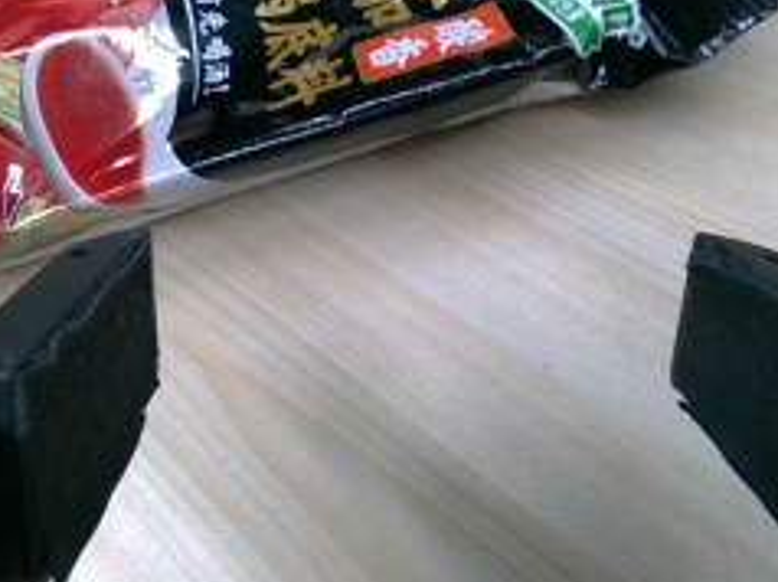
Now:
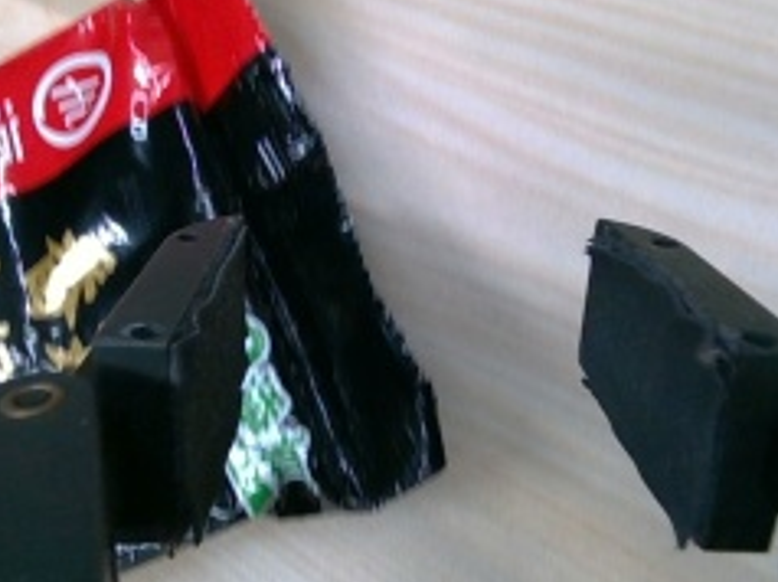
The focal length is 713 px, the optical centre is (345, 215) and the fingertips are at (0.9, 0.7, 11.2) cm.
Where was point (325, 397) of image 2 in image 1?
out of view
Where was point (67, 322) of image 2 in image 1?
out of view
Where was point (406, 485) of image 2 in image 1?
[733, 36]
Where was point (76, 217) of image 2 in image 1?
out of view
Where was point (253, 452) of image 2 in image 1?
[583, 0]
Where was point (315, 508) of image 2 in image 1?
[629, 81]
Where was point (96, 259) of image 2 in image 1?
out of view
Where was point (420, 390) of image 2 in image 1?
out of view
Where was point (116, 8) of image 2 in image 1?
out of view
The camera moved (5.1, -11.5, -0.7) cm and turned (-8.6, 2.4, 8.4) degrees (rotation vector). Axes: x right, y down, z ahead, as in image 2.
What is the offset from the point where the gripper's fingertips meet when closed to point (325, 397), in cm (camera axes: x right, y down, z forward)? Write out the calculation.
In image 1: out of view, so can't triangulate
Estimated depth ≈ 14.2 cm
Right of the camera = (x − centre x) × depth ÷ focal length = (325 − 345) × 14.2 ÷ 713 = -0.4 cm
Down from the camera = (y − centre y) × depth ÷ focal length = (397 − 215) × 14.2 ÷ 713 = 3.6 cm
Offset = (right, down, depth) − fingertips = (-0.4, 3.6, 14.2) − (0.9, 0.7, 11.2) = (-1.3, 2.9, 3.0) cm
If I closed now, would that point be between the fingertips? no
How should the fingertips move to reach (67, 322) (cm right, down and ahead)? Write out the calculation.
In image 1: out of view, so can't triangulate
Estimated depth ≈ 16.5 cm
Right of the camera = (x − centre x) × depth ÷ focal length = (67 − 345) × 16.5 ÷ 713 = -6.4 cm
Down from the camera = (y − centre y) × depth ÷ focal length = (322 − 215) × 16.5 ÷ 713 = 2.5 cm
Offset = (right, down, depth) − fingertips = (-6.4, 2.5, 16.5) − (0.9, 0.7, 11.2) = (-7.3, 1.8, 5.3) cm
If I closed now, would that point be between the fingertips? no
